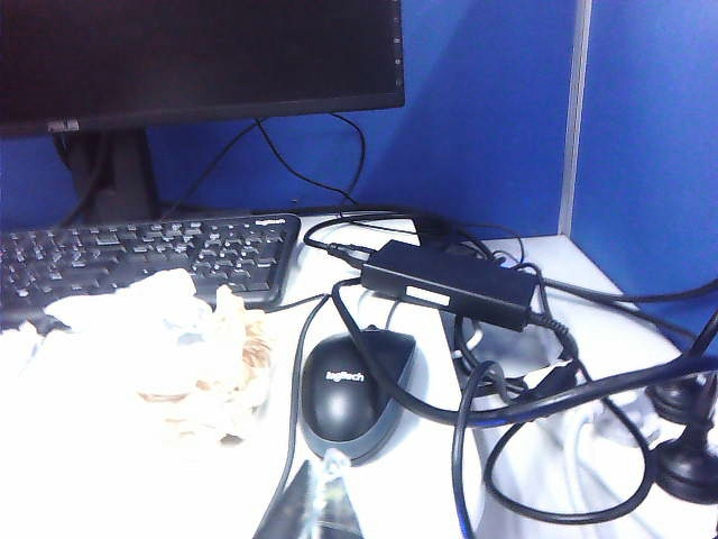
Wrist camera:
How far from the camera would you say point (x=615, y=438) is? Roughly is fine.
roughly 28 centimeters
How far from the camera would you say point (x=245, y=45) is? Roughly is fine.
roughly 44 centimeters
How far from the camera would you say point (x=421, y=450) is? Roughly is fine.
roughly 26 centimeters
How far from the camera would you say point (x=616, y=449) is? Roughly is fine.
roughly 27 centimeters
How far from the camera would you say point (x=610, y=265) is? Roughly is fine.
roughly 53 centimeters
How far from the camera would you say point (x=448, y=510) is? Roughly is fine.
roughly 23 centimeters
